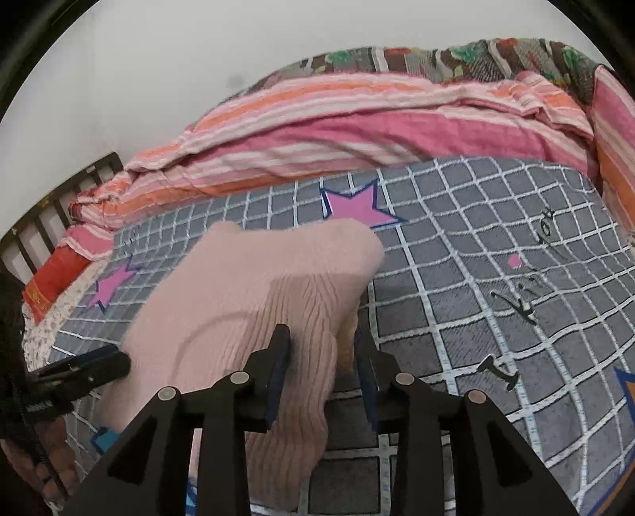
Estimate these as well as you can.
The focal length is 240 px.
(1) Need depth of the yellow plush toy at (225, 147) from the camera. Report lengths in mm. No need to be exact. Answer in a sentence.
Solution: There isn't a yellow plush toy in this view.
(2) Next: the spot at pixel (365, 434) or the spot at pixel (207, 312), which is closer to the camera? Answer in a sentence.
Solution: The spot at pixel (365, 434) sits closer.
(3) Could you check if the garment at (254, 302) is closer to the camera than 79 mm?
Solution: Nope.
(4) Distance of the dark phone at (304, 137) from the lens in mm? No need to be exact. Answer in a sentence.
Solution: I don't see any dark phone in this image.
